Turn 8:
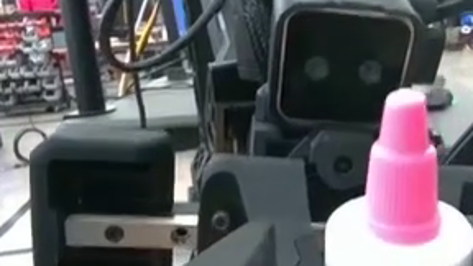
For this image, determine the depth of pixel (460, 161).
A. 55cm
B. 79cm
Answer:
A. 55cm
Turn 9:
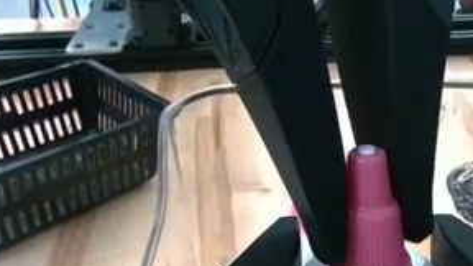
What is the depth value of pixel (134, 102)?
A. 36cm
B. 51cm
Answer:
A. 36cm
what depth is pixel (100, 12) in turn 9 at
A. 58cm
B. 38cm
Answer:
A. 58cm
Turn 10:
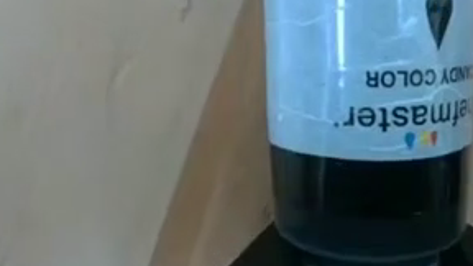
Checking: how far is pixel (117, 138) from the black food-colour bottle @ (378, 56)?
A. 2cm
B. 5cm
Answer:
B. 5cm
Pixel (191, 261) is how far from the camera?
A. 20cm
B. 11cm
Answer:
B. 11cm
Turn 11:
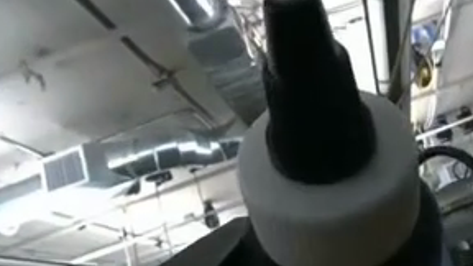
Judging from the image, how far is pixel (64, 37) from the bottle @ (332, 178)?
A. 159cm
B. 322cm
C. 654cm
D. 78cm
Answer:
B. 322cm
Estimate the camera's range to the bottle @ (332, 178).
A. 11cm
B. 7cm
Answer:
B. 7cm
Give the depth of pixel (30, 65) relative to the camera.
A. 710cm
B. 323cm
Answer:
B. 323cm
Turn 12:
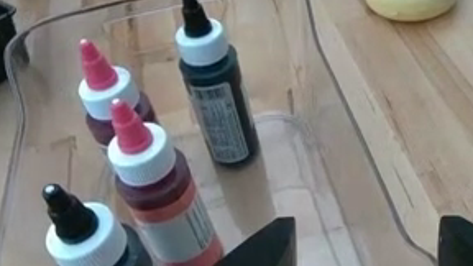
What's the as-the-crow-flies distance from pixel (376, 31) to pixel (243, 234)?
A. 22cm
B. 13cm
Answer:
A. 22cm
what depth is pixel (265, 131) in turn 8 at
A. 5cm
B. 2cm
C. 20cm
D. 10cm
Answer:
C. 20cm
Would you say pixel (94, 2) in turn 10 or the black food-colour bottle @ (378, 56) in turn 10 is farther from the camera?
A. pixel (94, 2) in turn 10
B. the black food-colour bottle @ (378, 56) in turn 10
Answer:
A. pixel (94, 2) in turn 10
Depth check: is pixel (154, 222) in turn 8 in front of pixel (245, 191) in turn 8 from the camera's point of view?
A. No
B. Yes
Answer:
A. No
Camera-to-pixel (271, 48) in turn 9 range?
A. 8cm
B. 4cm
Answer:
A. 8cm
